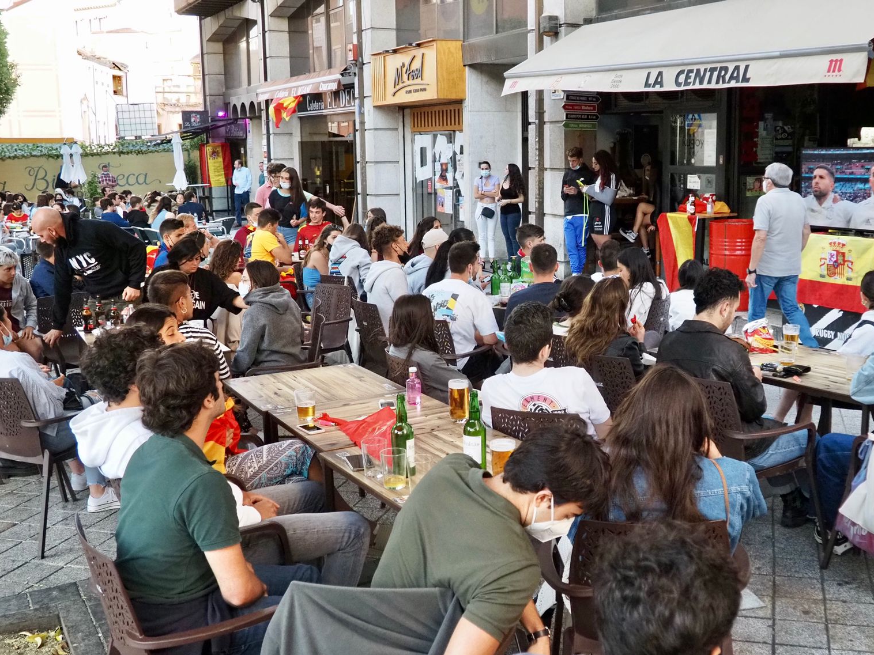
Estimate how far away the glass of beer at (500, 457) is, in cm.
358.8
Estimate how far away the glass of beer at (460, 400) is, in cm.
435.2
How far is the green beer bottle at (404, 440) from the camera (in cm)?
372.9
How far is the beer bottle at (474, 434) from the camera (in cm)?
366.6
